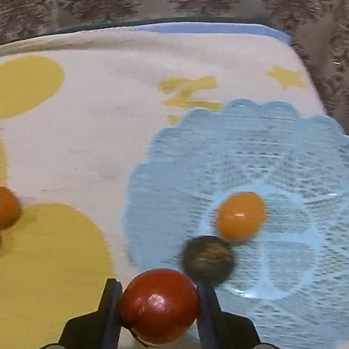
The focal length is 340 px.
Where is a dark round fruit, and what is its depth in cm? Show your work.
Location: (207, 255)
Opposite edges: (182, 248), (232, 271)
Apparent size = √((232 - 182)² + (271 - 248)²) = 55 px
Physical size ≈ 4.1 cm
Distance = focal length · physical size / apparent size = 340 · 4.1 / 55 = 25.3 cm
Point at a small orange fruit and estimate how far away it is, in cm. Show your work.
Location: (241, 215)
Opposite edges: (222, 238), (258, 195)
Apparent size = √((258 - 222)² + (238 - 195)²) = 56 px
Physical size ≈ 4.4 cm
Distance = focal length · physical size / apparent size = 340 · 4.4 / 56 = 26.7 cm
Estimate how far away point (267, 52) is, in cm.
39.9
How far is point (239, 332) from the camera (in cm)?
8.7
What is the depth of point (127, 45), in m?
0.42
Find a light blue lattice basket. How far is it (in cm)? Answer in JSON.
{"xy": [326, 176], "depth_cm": 27.6}
